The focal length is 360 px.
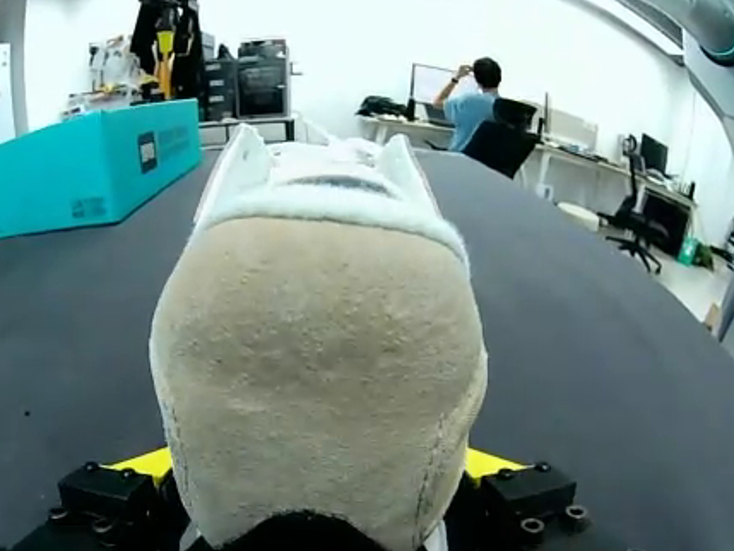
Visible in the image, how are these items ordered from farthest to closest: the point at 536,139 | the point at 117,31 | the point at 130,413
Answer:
the point at 117,31
the point at 536,139
the point at 130,413

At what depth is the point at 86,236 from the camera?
1.043ft

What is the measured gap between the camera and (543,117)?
292.1cm

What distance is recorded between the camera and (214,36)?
7.234 feet

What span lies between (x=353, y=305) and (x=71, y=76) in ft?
12.766

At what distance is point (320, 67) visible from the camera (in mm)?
2616

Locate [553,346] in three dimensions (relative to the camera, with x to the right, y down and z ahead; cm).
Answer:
(12.6, 4.4, 21.5)

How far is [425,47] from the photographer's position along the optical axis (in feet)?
8.722

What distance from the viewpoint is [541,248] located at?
14.62 inches

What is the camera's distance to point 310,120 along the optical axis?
111.04 inches

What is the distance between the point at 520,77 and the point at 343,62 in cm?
166.7

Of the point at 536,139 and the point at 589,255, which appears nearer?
the point at 589,255

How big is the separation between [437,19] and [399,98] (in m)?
0.856

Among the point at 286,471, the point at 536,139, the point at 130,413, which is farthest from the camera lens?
the point at 536,139

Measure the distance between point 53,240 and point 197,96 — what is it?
7.292ft

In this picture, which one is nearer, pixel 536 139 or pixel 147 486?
pixel 147 486

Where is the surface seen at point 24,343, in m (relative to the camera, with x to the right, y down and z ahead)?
(-0.229, 0.040, 0.159)

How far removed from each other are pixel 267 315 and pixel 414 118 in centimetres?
292.9

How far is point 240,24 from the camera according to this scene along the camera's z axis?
2.285 m

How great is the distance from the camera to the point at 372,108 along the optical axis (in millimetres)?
2717

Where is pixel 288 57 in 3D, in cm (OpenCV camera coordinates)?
(-51.7, -162.6, 227.7)

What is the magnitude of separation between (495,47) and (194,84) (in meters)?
2.566

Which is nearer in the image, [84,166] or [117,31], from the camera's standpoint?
[84,166]
